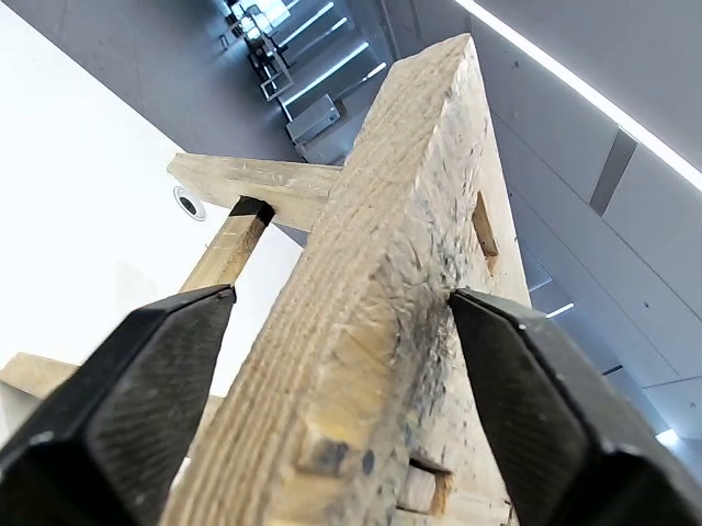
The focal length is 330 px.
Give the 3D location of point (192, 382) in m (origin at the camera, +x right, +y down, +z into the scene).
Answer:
(-0.038, 0.024, 0.079)

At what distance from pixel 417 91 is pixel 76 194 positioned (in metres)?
0.33

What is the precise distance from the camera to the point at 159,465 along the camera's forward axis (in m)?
0.07

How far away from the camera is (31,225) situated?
24.6 cm

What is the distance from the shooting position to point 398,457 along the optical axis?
2.99 inches

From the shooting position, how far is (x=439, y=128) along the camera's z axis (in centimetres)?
9.5

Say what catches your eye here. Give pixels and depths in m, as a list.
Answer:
- leg (225, 251): 0.139 m
- crossbar (263, 187): 0.141 m

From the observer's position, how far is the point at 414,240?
0.08 meters

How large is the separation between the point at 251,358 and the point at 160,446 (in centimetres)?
2.3

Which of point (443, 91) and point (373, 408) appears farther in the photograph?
point (443, 91)

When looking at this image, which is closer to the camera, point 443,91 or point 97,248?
point 443,91

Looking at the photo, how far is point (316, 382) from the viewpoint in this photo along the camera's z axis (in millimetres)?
64

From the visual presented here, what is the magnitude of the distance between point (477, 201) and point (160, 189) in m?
0.41

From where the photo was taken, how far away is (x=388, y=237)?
78 millimetres

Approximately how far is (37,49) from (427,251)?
0.48 meters

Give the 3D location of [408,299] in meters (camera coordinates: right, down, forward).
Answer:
(0.014, 0.005, 0.082)

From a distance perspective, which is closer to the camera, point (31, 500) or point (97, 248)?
point (31, 500)

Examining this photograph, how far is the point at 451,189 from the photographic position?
10.2 cm
